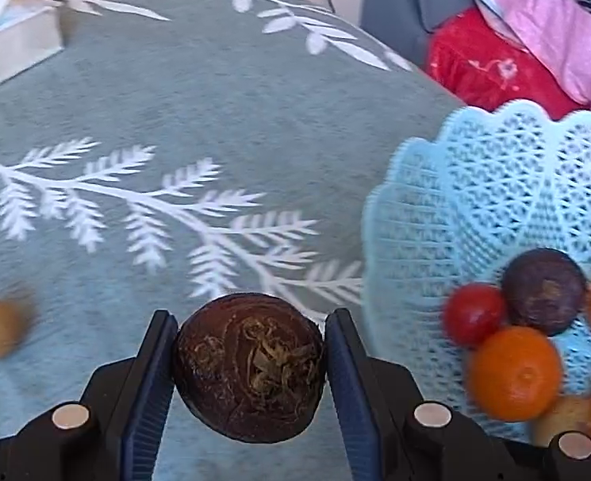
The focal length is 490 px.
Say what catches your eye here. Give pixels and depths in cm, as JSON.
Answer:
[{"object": "teal leaf-print cloth", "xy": [98, 119], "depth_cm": 28.6}, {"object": "dark brown round fruit", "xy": [251, 366], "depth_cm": 10.7}]

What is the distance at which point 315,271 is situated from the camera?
23.2 cm

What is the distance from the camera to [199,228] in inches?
9.47

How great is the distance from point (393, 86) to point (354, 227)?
13.0 cm

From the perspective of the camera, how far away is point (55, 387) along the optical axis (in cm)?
17.7

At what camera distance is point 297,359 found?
0.362 ft

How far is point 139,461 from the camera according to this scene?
0.078m

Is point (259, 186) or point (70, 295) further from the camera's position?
point (259, 186)

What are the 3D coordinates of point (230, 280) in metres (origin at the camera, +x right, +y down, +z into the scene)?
(-0.030, 0.019, 0.223)

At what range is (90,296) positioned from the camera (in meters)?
0.207

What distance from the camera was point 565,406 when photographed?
16.5 cm

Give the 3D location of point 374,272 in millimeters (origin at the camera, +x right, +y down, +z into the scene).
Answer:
(29, 12, 176)

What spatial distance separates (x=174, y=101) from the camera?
0.304 m

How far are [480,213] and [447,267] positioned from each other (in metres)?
0.037

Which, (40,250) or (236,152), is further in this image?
(236,152)

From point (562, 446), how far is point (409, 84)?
0.981 feet

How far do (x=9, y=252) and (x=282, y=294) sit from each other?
13.7cm

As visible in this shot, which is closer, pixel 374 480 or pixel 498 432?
pixel 374 480
